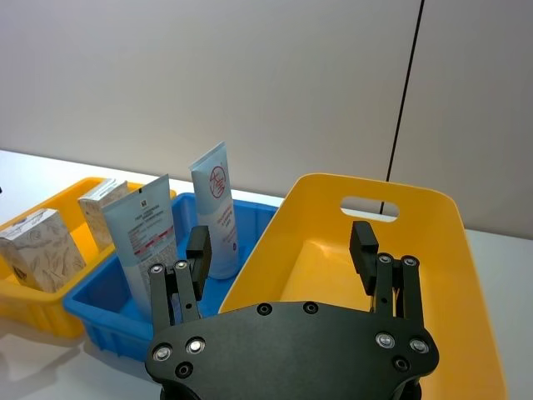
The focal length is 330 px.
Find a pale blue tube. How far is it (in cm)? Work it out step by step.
Location: (146, 242)
Edges: (119, 259), (175, 240)
Size in the image = √((175 − 119)² + (259 − 240)²) = 59 px
True size ≈ 5.8 cm
Depth = focal length × true size / size in the image = 330 × 5.8 / 59 = 32.4 cm
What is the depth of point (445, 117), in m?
0.459
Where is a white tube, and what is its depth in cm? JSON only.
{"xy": [215, 209], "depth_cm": 38.0}
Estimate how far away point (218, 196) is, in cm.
38.2
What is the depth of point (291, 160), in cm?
58.1
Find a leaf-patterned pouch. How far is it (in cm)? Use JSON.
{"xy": [42, 251], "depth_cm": 35.9}
